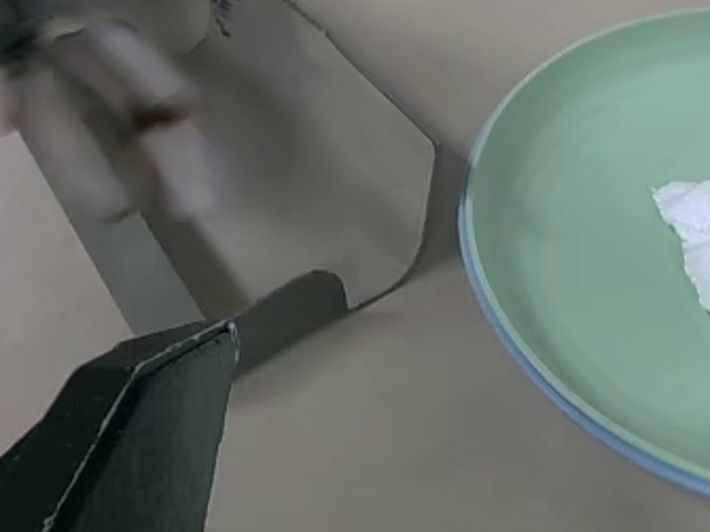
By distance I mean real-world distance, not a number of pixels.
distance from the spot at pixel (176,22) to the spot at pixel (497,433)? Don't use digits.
Two hundred thirty-nine millimetres.
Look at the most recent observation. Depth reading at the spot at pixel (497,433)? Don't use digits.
Two hundred thirty-nine millimetres.
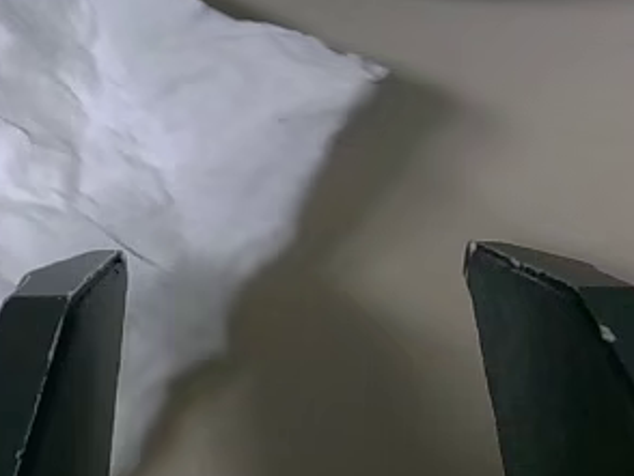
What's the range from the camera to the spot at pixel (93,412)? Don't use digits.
Eighty-one millimetres.
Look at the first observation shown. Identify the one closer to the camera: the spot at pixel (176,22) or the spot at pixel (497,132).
The spot at pixel (497,132).
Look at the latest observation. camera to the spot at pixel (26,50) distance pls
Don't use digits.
One hundred forty-one millimetres.
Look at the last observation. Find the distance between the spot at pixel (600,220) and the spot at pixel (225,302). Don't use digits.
Fifty-five millimetres.
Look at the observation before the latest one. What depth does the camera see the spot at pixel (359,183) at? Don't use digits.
Three hundred five millimetres.
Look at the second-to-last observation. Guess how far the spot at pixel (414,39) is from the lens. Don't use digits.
Three hundred fifty millimetres.
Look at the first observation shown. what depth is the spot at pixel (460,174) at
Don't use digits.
Three hundred two millimetres.
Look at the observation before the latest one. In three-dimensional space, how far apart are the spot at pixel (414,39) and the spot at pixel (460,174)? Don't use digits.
Eighty millimetres.
